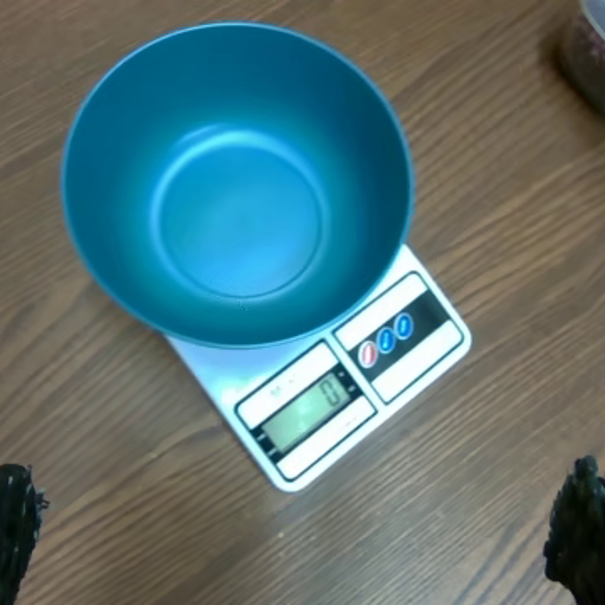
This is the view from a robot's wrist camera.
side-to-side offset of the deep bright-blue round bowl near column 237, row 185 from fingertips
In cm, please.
Probably 4.0 cm left.
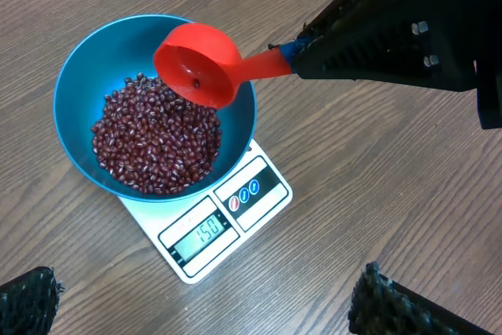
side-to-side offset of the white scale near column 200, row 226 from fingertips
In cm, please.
Probably 1.0 cm left.
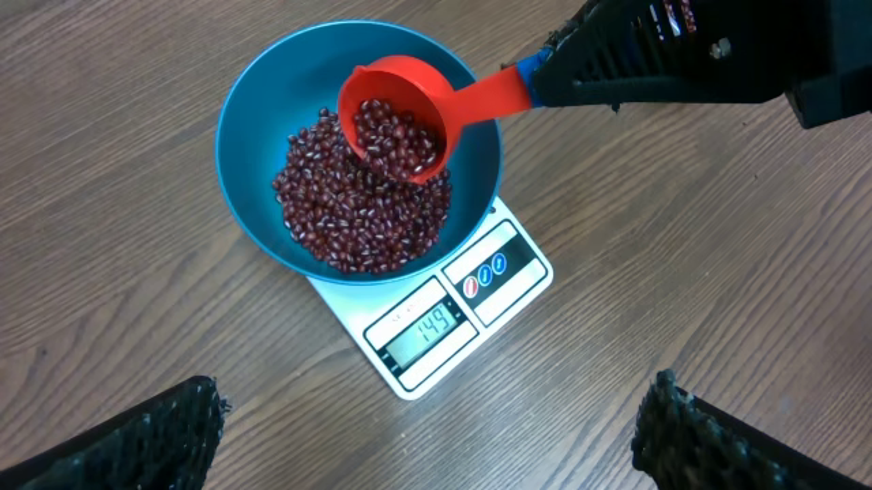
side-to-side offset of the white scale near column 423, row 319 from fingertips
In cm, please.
Probably 1.0 cm left.
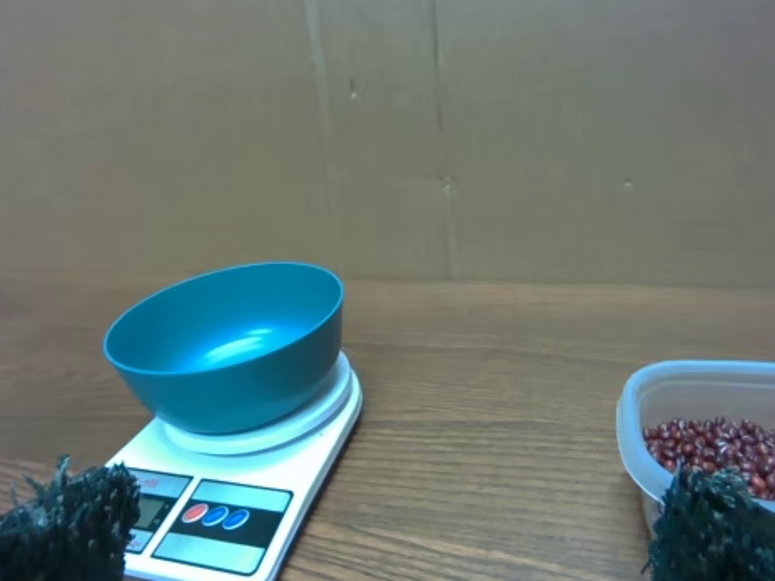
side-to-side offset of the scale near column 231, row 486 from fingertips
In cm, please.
Probably 10.9 cm left.
